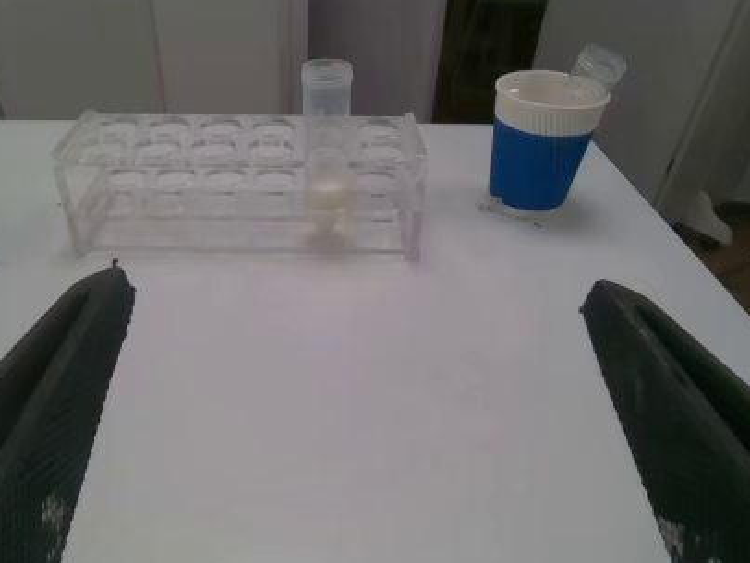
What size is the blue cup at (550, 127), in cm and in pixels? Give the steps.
Actual span ≈ 10.2 cm
Edge pixels: (545, 211), (554, 73)
Apparent span = √((554 - 545)² + (211 - 73)²) = 138 px
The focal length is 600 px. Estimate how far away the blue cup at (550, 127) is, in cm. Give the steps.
Depth = focal length · actual span / apparent span = 600 · 10.2 / 138 = 44.3 cm
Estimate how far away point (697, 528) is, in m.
0.086
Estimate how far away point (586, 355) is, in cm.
34.1
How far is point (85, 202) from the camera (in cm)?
41.0
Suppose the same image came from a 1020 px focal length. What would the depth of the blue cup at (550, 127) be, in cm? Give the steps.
Depth = focal length · actual span / apparent span = 1020 · 10.2 / 138 = 75.4 cm
